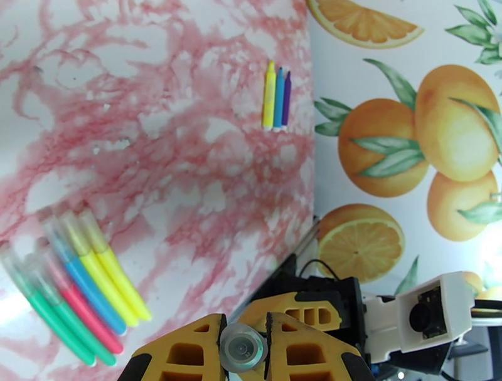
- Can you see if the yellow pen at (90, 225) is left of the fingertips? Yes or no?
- Yes
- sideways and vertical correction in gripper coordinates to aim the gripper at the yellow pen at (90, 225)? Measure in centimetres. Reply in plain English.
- The gripper should go 12.3 centimeters to the left and 2.0 centimeters down.
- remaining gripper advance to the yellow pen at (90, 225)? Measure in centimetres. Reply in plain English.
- The yellow pen at (90, 225): 9.2 centimeters.
